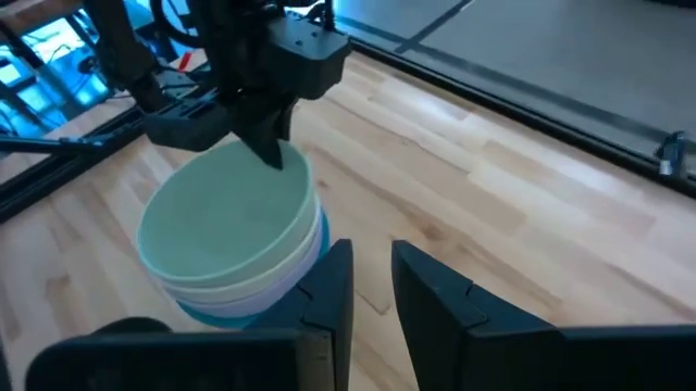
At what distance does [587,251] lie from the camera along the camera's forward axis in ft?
1.336

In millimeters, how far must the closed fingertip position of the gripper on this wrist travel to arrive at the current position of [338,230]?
371

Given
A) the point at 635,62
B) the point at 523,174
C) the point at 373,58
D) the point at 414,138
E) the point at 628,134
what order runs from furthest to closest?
the point at 635,62 > the point at 628,134 > the point at 373,58 > the point at 414,138 > the point at 523,174

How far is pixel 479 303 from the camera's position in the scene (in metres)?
0.068

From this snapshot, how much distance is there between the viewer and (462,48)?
84.49 inches

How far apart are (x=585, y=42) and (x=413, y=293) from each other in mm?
2497

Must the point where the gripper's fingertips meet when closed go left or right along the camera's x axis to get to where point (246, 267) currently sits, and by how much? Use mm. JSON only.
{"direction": "left", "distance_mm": 83}

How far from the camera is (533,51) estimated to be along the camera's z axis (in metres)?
2.024

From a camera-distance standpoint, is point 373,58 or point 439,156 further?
point 373,58

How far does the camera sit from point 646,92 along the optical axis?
1.697 metres

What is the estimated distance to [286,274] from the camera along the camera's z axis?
286mm

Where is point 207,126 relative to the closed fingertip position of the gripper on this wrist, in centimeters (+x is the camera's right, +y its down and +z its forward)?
(-10.5, -6.4, 12.7)

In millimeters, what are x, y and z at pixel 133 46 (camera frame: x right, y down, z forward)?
(-334, -232, 546)

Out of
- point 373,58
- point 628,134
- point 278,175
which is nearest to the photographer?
point 278,175

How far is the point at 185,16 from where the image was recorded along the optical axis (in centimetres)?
25.4

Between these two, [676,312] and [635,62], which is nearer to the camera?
[676,312]

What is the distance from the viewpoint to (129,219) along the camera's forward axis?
55.0 cm

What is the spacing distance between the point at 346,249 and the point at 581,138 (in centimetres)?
51.9

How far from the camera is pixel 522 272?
0.406 metres

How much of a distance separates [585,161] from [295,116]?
45.7 centimetres

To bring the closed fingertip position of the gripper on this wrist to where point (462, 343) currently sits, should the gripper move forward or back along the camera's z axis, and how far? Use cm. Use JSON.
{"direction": "back", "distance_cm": 4.7}

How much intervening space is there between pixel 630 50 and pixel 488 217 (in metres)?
2.133

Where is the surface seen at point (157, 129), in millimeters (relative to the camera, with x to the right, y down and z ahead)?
(-128, -44, 237)

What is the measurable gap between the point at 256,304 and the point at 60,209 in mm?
516

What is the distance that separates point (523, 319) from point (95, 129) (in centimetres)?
82.9

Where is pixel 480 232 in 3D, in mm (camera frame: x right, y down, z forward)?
(166, 48, 443)
